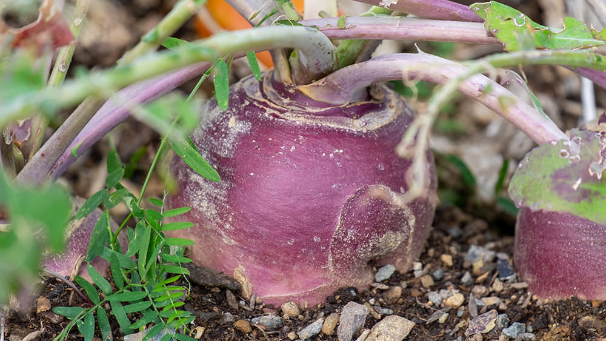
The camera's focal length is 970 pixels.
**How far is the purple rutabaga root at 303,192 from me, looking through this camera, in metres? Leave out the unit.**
0.436

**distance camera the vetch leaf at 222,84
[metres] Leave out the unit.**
0.397

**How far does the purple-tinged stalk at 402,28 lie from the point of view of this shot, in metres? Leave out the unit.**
0.424

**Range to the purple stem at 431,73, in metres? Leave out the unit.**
0.415

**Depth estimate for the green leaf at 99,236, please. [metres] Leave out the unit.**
0.421

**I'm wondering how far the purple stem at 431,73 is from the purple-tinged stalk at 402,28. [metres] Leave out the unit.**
0.025

